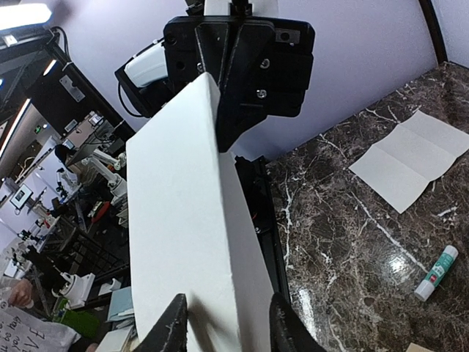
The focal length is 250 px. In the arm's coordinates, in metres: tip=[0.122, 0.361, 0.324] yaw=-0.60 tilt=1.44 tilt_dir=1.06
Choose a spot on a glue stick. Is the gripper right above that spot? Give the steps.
Glue stick: at (426, 289)
Where the gripper would land: (228, 304)
Offset right in the image ~ 0.129 m
Offset up in the image ~ 0.068 m
Image right, in the arm's axes = (cos(yaw), sin(yaw)) = (cos(-0.60), sin(-0.60)) = (0.825, -0.565)
Image up, in the arm's axes = (-sin(yaw), cos(yaw)) = (0.565, 0.825)
Move = offset right * image right + offset up * image up = 0.129 * (0.825, -0.565) + 0.068 * (0.565, 0.825) = (0.145, -0.017) m
New position = tip + move = (0.122, 0.361) + (0.145, -0.017) = (0.267, 0.344) m
Distance to move = sqrt(0.145**2 + (-0.017)**2) = 0.146 m
Lined up (within 0.02 m)? 0.146 >= 0.02, so no
